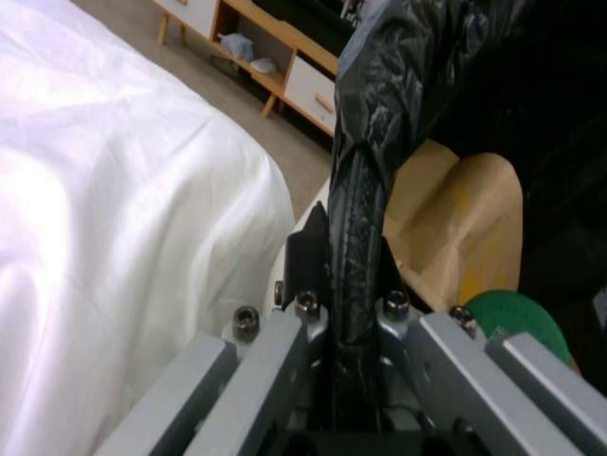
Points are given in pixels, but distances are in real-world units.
### What's the spatial distance between pixel x=477, y=209 and pixel x=272, y=58? A rough figure will do.
2.00 m.

### How far is pixel x=302, y=54 from where the picture was taken? A rough figure will do.
1.74 m.

### What depth would a depth sensor at the camera report for pixel x=307, y=249? A rough figure will do.
0.10 m.

